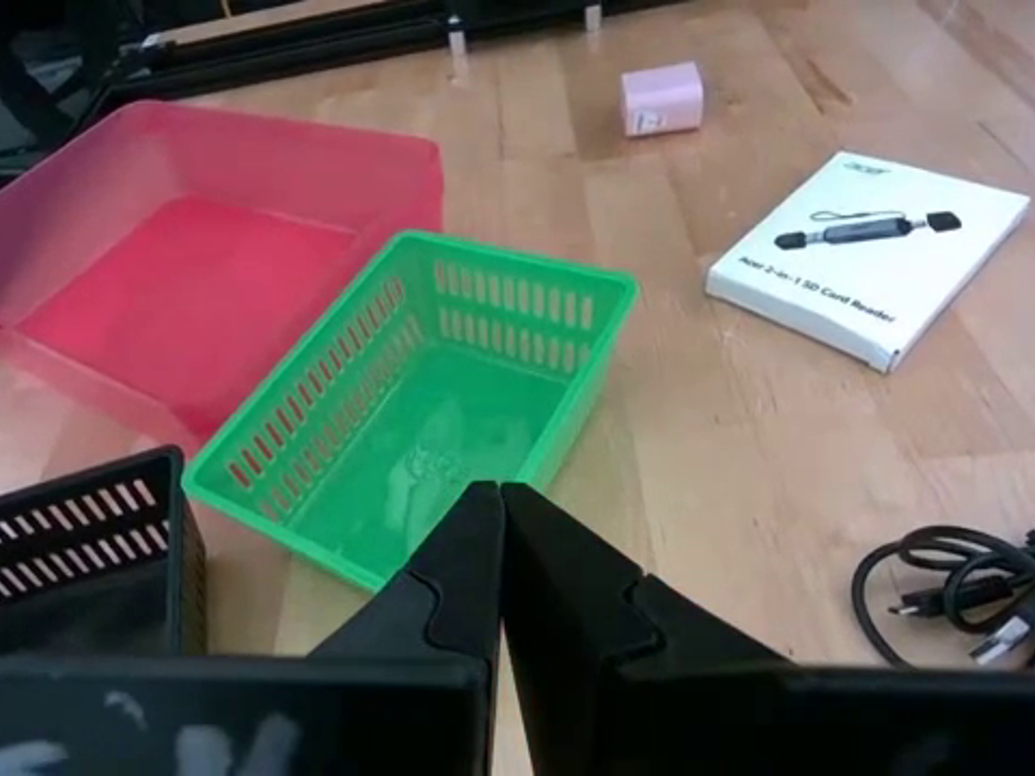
- Would a 3.3 inches slot accommodate the pink cube near (660,93) widthwise? Answer yes or no.
- yes
- Which is nearer to the camera, would you say: the basket near (425,397) or the pink cube near (660,93)?
- Looking at the basket near (425,397) and the pink cube near (660,93), the camera sits closer to the basket.
- In the actual world, the basket near (425,397) is how far from the pink cube near (660,93)?
- In the real scene, the basket near (425,397) and the pink cube near (660,93) are separated by 9.6 inches, point to point.
